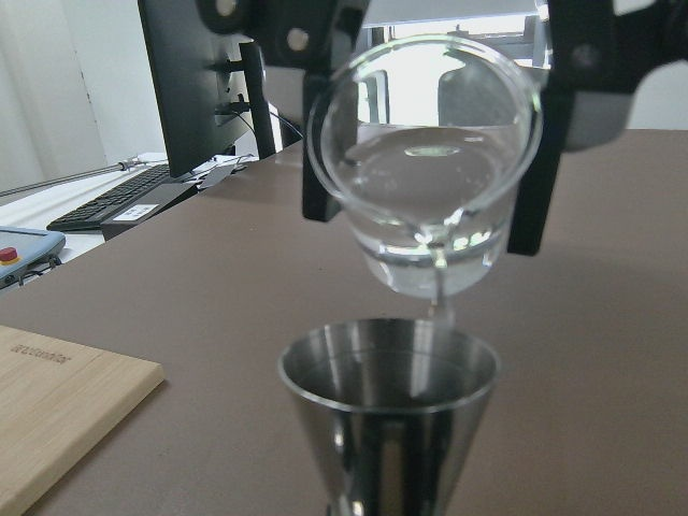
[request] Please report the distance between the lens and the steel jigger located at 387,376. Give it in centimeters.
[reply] 13.3 cm
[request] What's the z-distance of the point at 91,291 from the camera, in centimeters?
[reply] 59.0 cm
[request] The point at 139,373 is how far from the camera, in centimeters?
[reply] 41.8 cm
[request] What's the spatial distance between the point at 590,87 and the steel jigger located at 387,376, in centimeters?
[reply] 9.4 cm
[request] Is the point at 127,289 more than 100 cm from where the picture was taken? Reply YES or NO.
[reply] NO
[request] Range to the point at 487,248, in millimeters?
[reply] 146 mm
